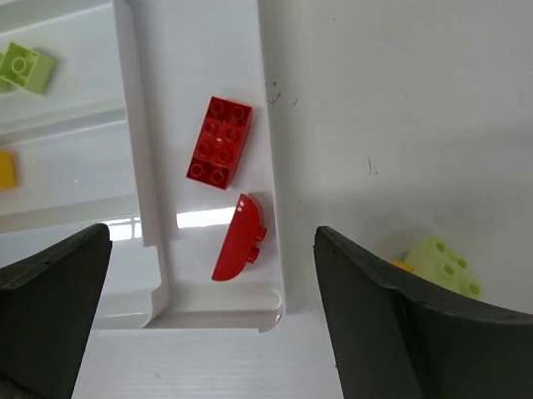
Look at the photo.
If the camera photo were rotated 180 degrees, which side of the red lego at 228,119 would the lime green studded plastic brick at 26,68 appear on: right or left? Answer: Right
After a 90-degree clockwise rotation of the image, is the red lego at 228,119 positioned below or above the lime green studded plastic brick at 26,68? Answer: Below
